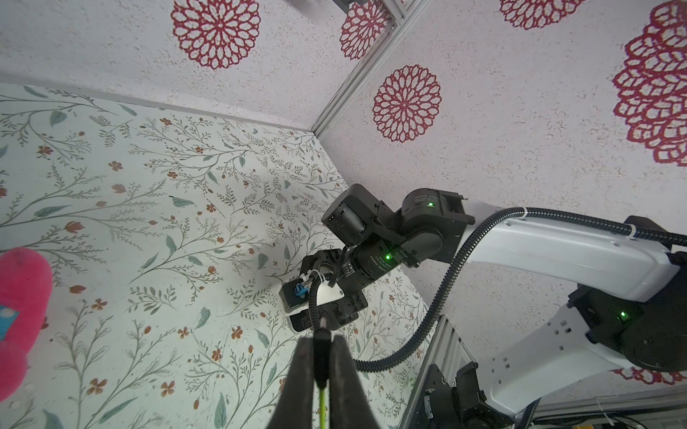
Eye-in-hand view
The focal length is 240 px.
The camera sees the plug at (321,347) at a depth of 9 cm.
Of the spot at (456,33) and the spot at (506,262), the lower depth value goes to the spot at (506,262).
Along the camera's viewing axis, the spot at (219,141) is 51 cm out.
